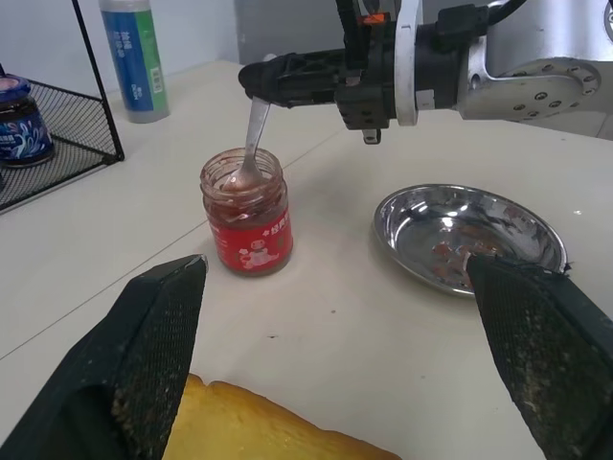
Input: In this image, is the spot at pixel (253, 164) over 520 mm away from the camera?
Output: No.
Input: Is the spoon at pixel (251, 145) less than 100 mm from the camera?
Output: No.
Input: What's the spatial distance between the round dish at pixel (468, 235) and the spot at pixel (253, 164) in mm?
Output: They're about 188 mm apart.
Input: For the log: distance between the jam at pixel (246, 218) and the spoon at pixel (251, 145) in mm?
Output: Looks like 50 mm.
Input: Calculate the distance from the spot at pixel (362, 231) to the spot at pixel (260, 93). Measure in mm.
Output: 142 mm or so.
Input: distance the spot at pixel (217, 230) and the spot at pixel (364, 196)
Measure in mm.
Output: 161 mm
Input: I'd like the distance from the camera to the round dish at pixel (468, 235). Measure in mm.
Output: About 314 mm.
